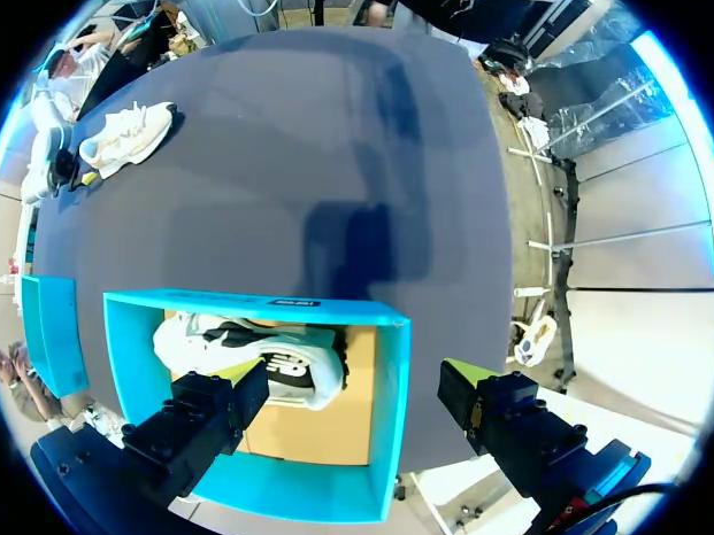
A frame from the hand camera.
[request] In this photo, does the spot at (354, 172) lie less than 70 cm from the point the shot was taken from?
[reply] Yep
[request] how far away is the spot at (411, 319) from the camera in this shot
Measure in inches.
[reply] 13.6 in
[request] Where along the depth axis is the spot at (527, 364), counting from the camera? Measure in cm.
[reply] 103.6 cm
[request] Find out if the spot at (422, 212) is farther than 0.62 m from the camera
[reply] Nope
